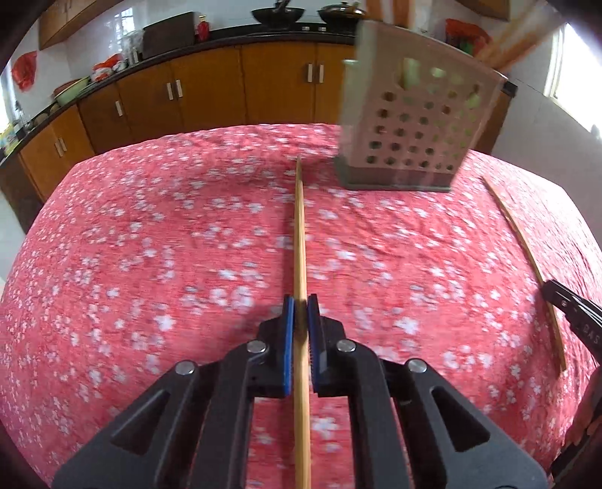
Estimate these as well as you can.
How far off is the surface at column 119, row 241 from whoever took this picture, in millimeters? ~153 mm
What is the true 3D distance from the surface at column 146, row 313 to the surface at column 488, row 295, in millimeters? ~243 mm
How far off is the surface at column 281, row 55 from whoever took this picture, in millimeters? ~849 mm
What's the camera depth reading for the surface at column 291, row 412, in millimeters? ~92 mm
Depth-wise, how much farther is the surface at column 488, row 295 than the surface at column 305, row 373, in millimeters? ~30 mm
Could you work out the distance between the surface at column 305, row 373 and the surface at column 119, row 241, in millimeters? ~177 mm
How far is the surface at column 402, row 343 from where the picture was taken, in millimeters? ~114 mm
